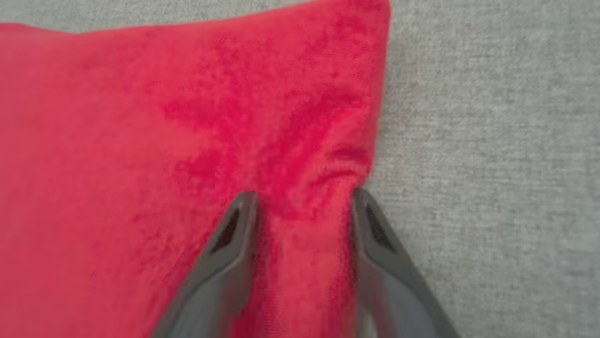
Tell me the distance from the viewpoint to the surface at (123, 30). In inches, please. 4.9
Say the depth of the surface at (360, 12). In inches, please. 4.0
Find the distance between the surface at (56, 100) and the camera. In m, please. 0.120
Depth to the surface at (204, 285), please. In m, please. 0.074
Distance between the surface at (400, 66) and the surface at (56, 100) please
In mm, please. 111
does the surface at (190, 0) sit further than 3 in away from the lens yes
